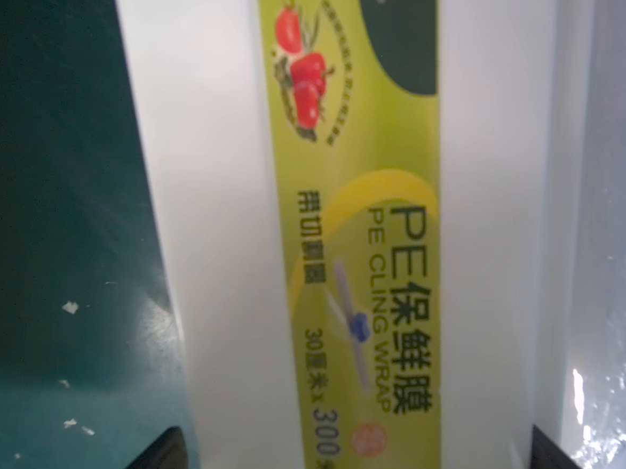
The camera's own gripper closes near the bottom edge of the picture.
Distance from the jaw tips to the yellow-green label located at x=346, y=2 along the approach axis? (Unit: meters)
0.007 m
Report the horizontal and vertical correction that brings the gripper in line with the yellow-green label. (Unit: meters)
Right 0.000 m, up 0.096 m
